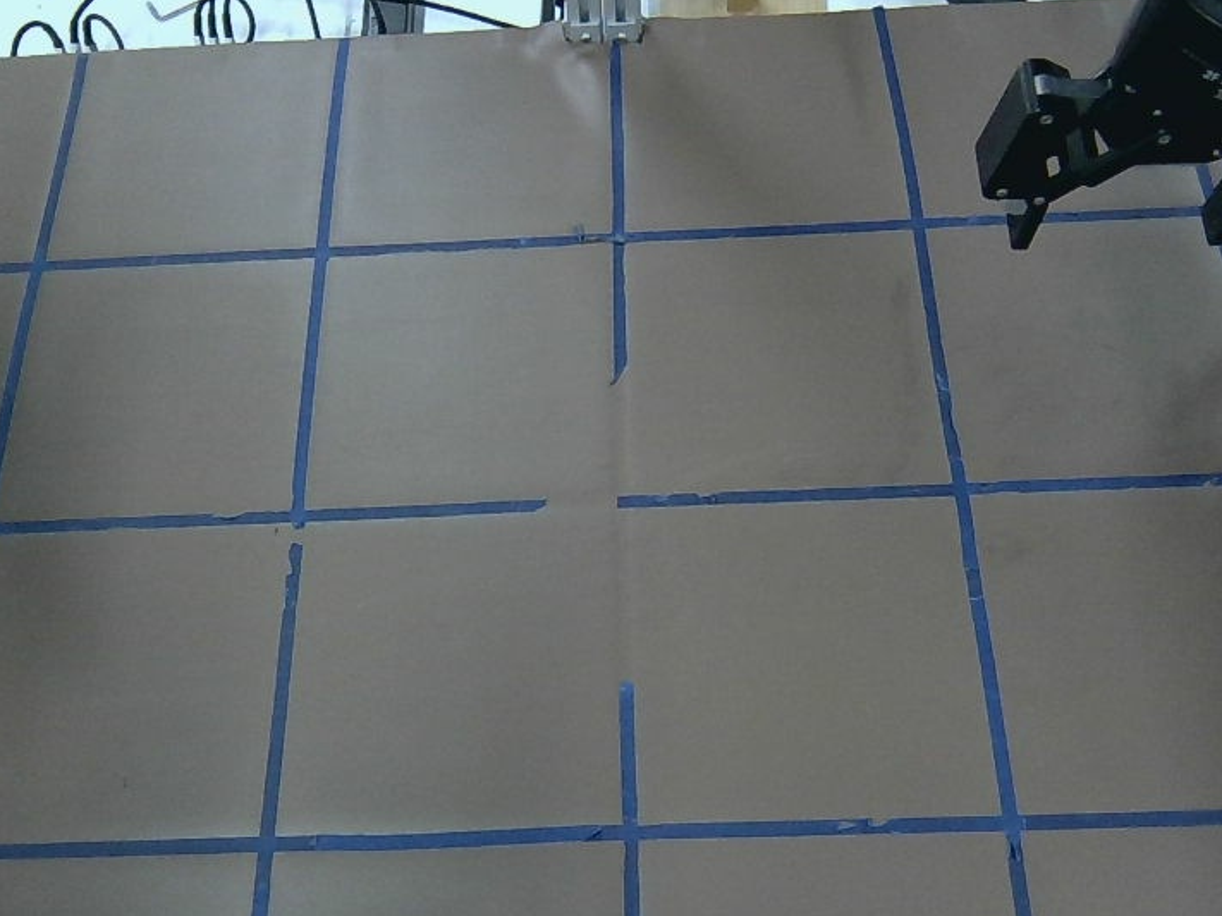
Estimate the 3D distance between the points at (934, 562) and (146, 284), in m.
0.665
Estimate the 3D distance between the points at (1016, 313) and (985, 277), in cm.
3.8
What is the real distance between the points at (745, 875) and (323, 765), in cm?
29.1
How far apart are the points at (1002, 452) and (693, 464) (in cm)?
22.7
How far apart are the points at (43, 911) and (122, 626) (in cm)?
19.8
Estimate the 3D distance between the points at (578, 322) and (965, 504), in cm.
32.7
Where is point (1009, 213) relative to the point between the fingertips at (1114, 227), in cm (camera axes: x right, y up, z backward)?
-5.7, 0.2, 2.0
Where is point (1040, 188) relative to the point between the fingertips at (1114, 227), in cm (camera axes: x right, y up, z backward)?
-5.3, 0.6, 4.8
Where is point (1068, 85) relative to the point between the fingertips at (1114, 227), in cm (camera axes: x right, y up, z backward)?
-5.8, 3.5, 9.0
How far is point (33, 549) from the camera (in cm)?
89.6
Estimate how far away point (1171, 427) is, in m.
0.884
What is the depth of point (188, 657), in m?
0.855
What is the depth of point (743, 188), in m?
0.995
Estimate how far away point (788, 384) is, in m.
0.918
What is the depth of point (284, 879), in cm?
78.7
